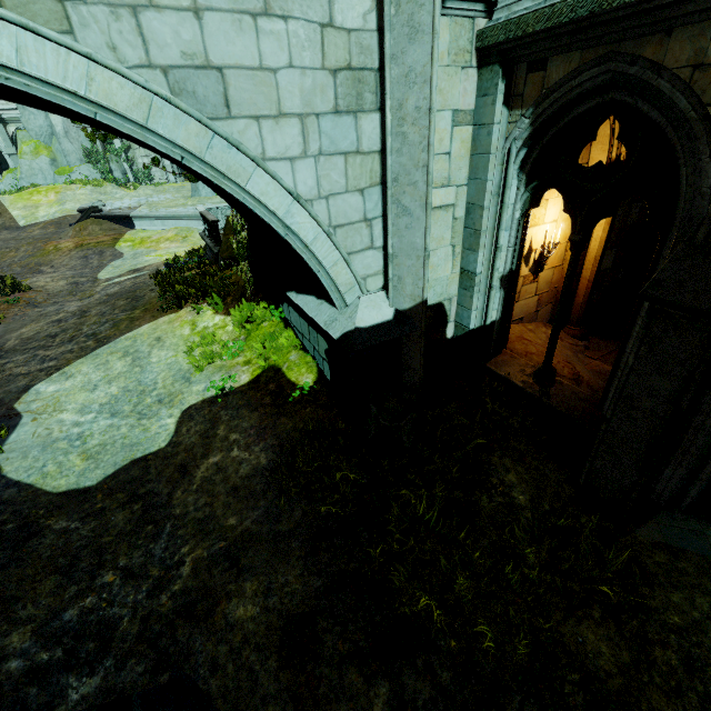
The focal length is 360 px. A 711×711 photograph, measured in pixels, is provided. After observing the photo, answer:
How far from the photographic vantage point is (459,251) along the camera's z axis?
5852 millimetres

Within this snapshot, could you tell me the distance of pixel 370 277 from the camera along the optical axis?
18.2 feet

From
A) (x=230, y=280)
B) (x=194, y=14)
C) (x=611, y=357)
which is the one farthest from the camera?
(x=230, y=280)

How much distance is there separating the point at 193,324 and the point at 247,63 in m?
6.37

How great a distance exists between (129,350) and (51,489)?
12.3ft

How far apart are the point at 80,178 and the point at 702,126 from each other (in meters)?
39.0

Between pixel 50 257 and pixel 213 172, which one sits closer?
pixel 213 172

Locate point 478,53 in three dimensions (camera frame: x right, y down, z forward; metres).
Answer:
(1.57, -3.86, 4.55)

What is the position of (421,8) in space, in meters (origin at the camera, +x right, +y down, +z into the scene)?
(0.69, -3.61, 3.70)

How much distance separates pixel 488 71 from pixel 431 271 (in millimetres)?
2610

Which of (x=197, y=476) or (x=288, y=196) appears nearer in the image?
(x=288, y=196)

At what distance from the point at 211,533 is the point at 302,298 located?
13.2 feet

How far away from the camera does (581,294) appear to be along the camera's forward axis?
7398mm

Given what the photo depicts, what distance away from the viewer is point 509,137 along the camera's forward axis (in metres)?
4.68

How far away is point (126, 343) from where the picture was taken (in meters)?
8.79

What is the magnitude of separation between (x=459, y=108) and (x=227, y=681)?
7269 millimetres

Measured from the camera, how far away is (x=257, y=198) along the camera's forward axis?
168 inches

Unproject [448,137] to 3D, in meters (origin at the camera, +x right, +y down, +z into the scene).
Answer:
(1.27, -2.98, 4.86)

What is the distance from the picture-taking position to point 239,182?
4.10 meters

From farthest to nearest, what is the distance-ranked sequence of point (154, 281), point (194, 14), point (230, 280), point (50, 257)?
point (50, 257) → point (154, 281) → point (230, 280) → point (194, 14)

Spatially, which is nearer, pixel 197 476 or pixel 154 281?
pixel 197 476

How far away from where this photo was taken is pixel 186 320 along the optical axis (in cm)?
914

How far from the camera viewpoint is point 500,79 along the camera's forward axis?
4430 mm
